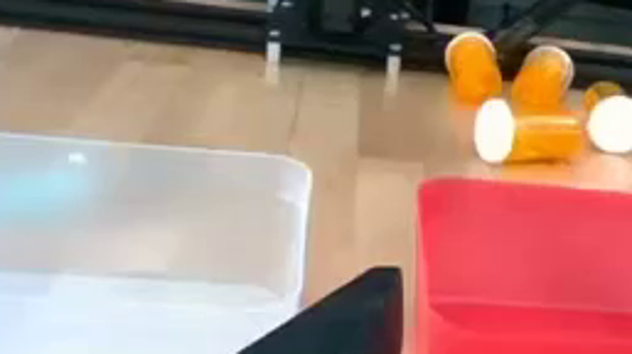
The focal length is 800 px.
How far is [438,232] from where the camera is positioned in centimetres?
39.7

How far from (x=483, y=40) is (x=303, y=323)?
65.1 cm

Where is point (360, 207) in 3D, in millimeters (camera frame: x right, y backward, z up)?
(29, -496, -19)

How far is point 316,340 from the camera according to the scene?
0.271 feet

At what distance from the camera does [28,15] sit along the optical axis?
2.567 ft

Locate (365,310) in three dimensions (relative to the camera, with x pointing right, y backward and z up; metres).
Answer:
(0.006, -0.089, -0.015)

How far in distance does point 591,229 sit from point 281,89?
0.347m

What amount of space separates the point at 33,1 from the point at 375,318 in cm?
78.0

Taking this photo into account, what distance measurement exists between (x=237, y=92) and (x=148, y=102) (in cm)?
7.0

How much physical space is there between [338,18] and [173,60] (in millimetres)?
145

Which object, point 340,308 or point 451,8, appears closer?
point 340,308

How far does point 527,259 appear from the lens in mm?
404

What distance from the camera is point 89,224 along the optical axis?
1.353ft

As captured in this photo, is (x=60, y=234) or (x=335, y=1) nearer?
(x=60, y=234)

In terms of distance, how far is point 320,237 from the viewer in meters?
0.456

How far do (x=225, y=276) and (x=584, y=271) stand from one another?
0.183m

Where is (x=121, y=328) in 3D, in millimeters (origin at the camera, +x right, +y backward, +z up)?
(-80, -365, -64)

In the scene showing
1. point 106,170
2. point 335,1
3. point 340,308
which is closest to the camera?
point 340,308

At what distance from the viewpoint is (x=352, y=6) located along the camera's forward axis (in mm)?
725

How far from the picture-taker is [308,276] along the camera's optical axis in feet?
1.386

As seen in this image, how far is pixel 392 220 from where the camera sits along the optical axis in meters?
0.481

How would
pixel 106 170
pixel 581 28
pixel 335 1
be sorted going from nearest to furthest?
pixel 106 170, pixel 335 1, pixel 581 28

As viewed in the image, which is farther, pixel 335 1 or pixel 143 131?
pixel 335 1
